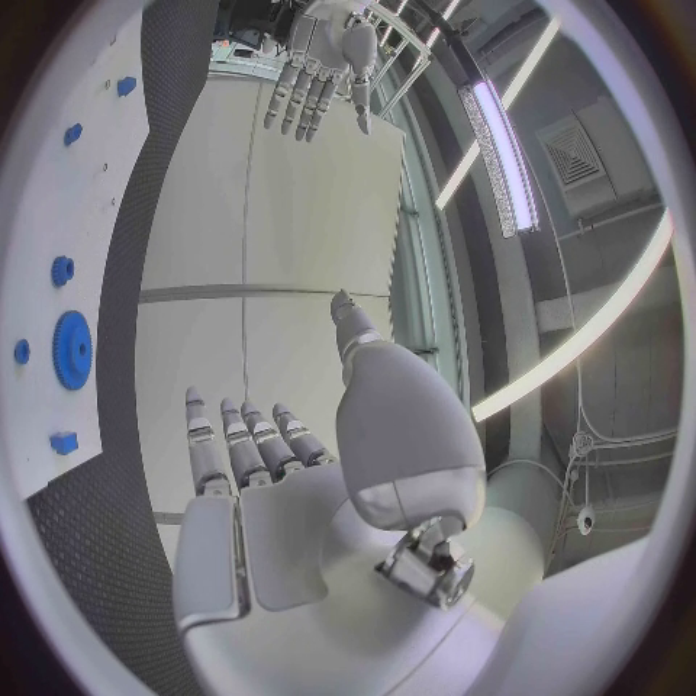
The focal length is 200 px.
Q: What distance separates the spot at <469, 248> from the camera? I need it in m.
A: 1.775 metres
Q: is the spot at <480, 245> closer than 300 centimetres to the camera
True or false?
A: true
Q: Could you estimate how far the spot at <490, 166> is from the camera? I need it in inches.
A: 14.0 inches
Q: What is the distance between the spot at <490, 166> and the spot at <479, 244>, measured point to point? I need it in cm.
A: 174.2 centimetres
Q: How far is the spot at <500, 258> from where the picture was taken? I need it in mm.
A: 1499 millimetres
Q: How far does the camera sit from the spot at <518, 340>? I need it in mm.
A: 1423 millimetres
